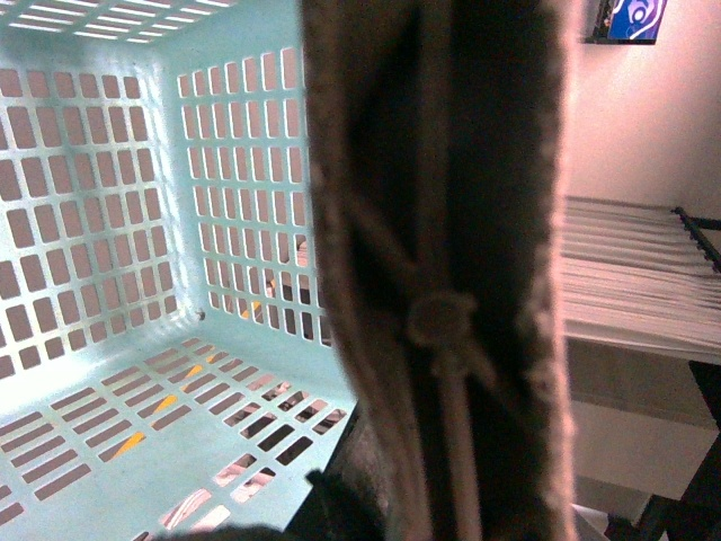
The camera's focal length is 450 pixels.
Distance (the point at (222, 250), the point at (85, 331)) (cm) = 10.5
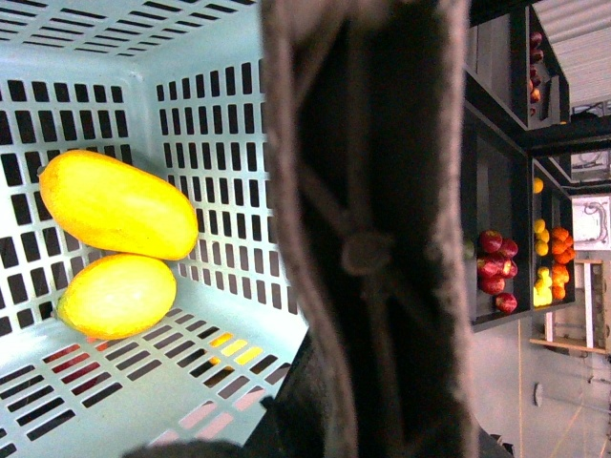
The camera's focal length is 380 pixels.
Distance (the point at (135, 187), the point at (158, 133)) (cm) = 7.6
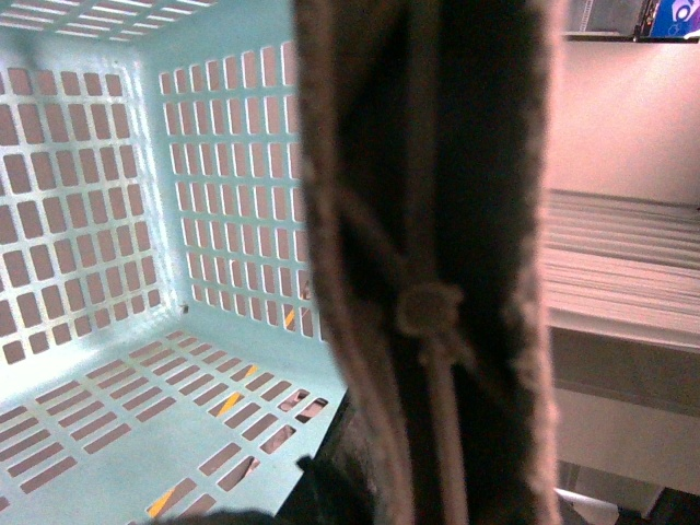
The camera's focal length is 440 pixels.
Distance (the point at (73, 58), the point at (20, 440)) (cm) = 22.2
